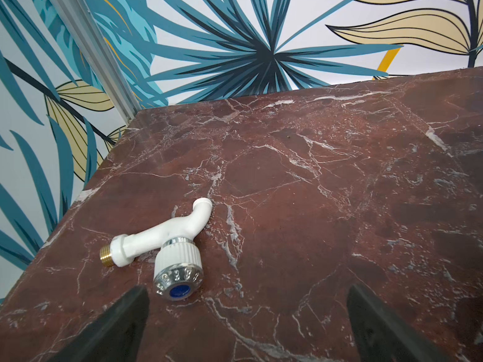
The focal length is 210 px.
The arm's lateral step to align the jaws with the white tap fitting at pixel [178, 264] is five centimetres to the left.
Along the gripper's pointing direction, the white tap fitting lies ahead of the fingertips by five centimetres.
